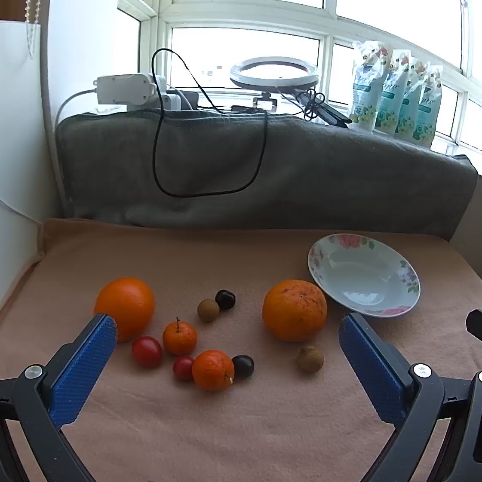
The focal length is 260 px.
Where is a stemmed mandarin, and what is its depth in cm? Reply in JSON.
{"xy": [179, 337], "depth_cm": 25.2}
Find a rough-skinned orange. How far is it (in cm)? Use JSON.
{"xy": [293, 309], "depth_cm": 25.7}
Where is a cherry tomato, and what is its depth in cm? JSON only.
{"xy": [183, 367], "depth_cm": 23.2}
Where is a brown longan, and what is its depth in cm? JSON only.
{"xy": [310, 359], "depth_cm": 23.8}
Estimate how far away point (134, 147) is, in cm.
36.6
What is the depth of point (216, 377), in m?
0.212
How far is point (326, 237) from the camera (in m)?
0.403
